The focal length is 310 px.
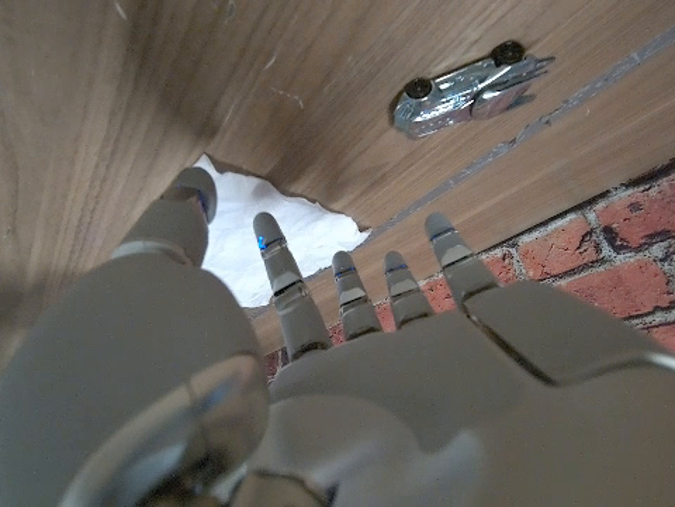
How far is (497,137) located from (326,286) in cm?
26.3

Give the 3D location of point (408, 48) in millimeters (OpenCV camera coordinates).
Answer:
(32, -86, 147)

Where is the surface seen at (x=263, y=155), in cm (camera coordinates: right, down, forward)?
(-4.2, -5.1, 17.6)

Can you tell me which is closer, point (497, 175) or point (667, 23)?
point (667, 23)

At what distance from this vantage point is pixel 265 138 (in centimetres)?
16.6

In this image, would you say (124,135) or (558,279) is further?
(558,279)

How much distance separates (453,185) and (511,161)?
0.047m

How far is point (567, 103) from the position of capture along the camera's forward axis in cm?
22.5

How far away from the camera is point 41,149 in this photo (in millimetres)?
130

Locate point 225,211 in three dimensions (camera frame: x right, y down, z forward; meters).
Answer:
(-0.074, -0.025, 0.204)

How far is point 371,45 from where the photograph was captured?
0.140 meters

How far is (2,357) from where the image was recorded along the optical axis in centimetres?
31.5

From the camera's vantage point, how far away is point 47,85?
110 mm

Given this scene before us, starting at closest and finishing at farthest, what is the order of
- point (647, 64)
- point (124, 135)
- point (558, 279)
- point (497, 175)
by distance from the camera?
point (124, 135)
point (647, 64)
point (497, 175)
point (558, 279)

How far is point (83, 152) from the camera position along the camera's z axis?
13.8 cm

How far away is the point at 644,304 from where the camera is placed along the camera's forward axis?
385 mm

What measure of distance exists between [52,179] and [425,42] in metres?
0.187

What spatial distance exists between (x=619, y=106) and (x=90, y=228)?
375 mm

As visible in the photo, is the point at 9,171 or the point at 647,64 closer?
the point at 9,171

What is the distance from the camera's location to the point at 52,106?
0.117 meters

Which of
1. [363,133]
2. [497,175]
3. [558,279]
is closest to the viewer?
[363,133]

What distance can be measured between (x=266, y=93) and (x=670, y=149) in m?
0.442

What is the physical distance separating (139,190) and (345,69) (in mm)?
125
